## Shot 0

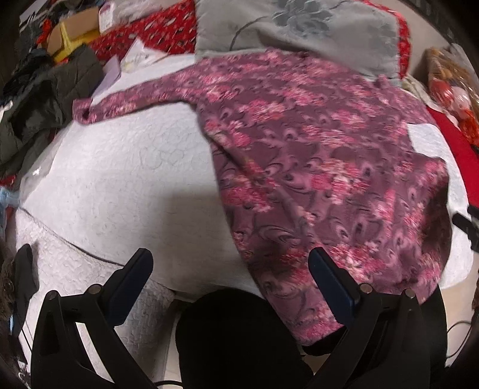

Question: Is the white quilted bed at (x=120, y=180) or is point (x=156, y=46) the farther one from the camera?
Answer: Point (x=156, y=46)

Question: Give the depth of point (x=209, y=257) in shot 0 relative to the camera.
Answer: Around 191 millimeters

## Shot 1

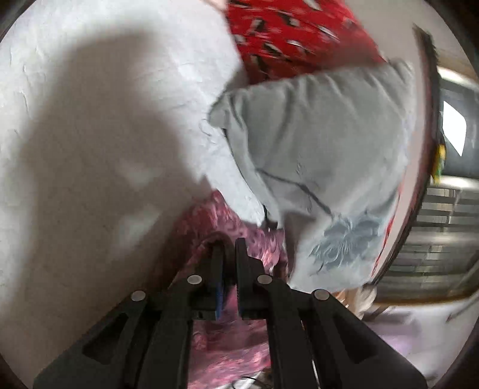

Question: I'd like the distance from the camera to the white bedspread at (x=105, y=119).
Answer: Around 81 millimeters

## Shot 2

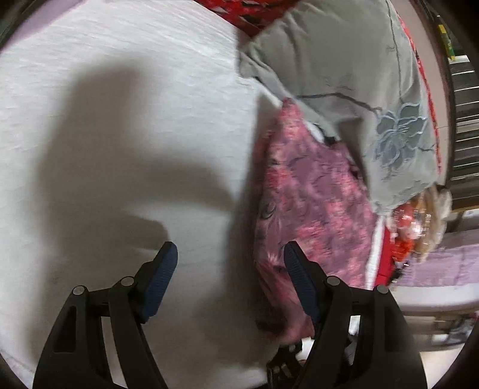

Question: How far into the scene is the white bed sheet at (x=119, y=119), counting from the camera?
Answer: Around 100 millimeters

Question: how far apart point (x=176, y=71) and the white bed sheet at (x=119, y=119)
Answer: Around 66 millimeters

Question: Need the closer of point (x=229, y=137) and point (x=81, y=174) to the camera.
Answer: Point (x=81, y=174)

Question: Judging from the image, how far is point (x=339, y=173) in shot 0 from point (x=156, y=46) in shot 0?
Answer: Around 708 millimeters

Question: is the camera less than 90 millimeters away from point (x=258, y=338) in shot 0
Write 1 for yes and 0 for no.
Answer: 0

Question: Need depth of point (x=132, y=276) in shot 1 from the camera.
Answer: Around 102 millimeters

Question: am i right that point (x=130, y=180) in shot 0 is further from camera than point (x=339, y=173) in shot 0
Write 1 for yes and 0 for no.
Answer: 1

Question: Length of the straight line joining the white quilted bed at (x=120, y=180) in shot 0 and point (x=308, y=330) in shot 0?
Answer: Around 296 millimeters

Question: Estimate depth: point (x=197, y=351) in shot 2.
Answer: Around 114 millimeters

